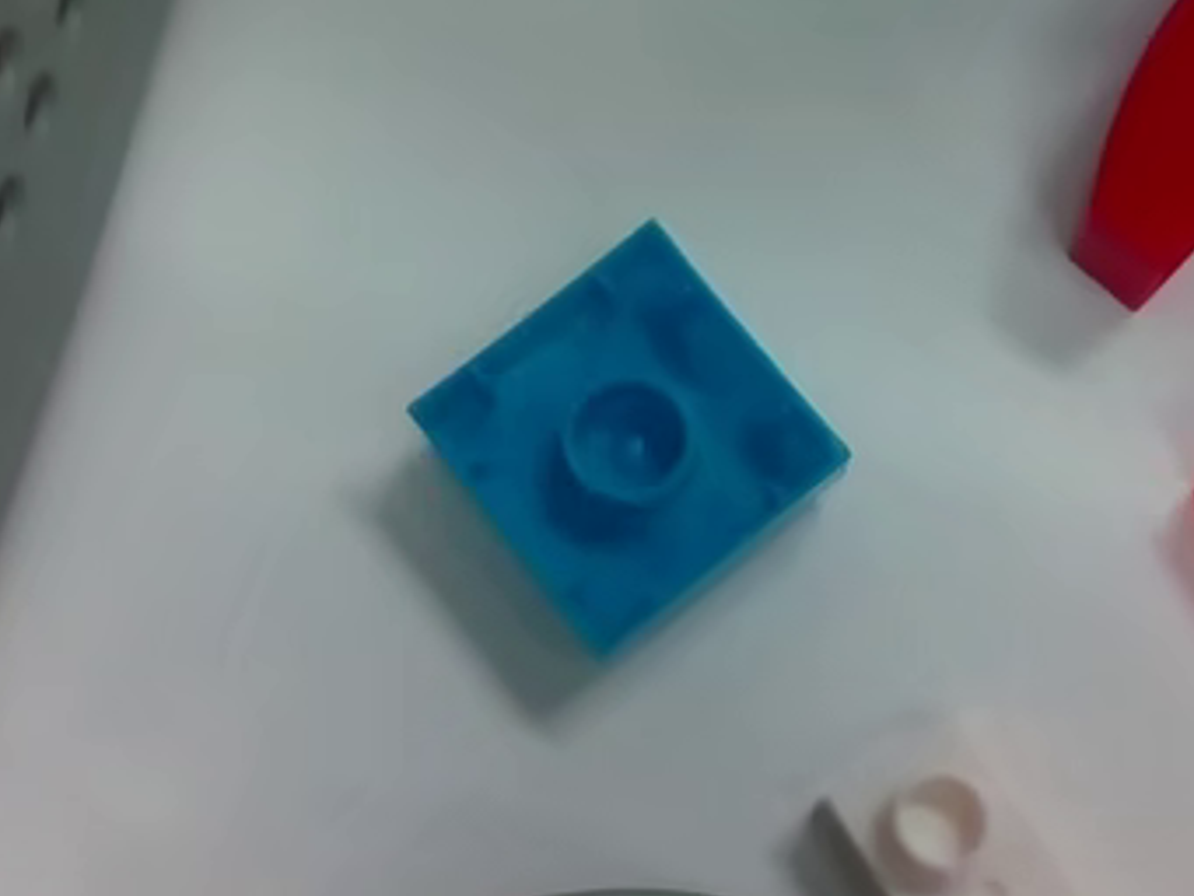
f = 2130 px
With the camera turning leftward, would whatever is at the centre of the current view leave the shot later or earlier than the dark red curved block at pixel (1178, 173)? Later.
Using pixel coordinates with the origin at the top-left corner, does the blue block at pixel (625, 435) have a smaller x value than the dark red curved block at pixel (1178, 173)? Yes.
